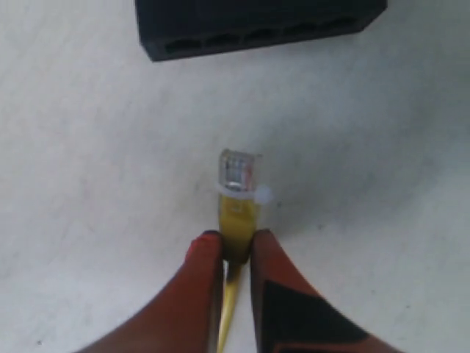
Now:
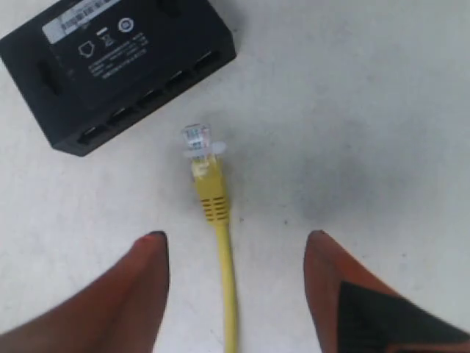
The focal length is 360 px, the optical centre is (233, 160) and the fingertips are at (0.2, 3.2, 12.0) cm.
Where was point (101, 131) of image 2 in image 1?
[193, 46]
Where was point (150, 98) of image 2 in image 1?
[259, 35]
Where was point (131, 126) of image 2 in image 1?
[218, 54]
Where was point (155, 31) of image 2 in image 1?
out of view
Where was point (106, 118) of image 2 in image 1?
[209, 37]
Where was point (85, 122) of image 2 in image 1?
[189, 33]
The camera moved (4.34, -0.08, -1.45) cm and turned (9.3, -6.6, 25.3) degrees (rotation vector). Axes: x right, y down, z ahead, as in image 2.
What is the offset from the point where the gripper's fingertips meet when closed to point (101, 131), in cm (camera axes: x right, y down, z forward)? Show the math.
Same point in image 1: (193, 46)
Lens distortion: small
Without the rotation = (193, 46) rotated by (-9.3, 6.6, -25.3) degrees = (204, 125)
Parallax in x = 204 - 101 = 103 px
Pixels from centre = 204 - 233 = -29 px
Depth = (focal length * move right - pixels from centre * move ahead) / parallax = (360 * 4.34 - (-29) * (-1.45)) / 103 = (1562.4 - 42.05) / 103 = 1520.35 / 103 = 14.8 cm
Right of the camera = (x - centre x) * depth / focal length = (101 - 233) * 14.8 / 360 = -5.4 cm
Down from the camera = (y - centre y) * depth / focal length = (131 - 160) * 14.8 / 360 = -1.2 cm
Offset = (right, down, depth) - fingertips = (-5.4, -1.2, 14.8) - (0.2, 3.2, 12.0) = (-5.6, -4.4, 2.8) cm
If I closed now, would that point be between the fingertips? no
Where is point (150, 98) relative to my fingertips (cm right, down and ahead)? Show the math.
Same point in image 1: (259, 35)
Lens distortion: small
Without the rotation = (259, 35) rotated by (-9.3, 6.6, -25.3) degrees = (256, 87)
Parallax in x = 256 - 150 = 106 px
Pixels from centre = 256 - 233 = 23 px
Depth = (focal length * move right - pixels from centre * move ahead) / parallax = (360 * 4.34 - 23 * (-1.45)) / 106 = (1562.4 - (-33.35)) / 106 = 1595.75 / 106 = 15.1 cm
Right of the camera = (x - centre x) * depth / focal length = (150 - 233) * 15.1 / 360 = -3.5 cm
Down from the camera = (y - centre y) * depth / focal length = (98 - 160) * 15.1 / 360 = -2.6 cm
Offset = (right, down, depth) - fingertips = (-3.5, -2.6, 15.1) - (0.2, 3.2, 12.0) = (-3.7, -5.8, 3.1) cm
If I closed now, would that point be between the fingertips? no
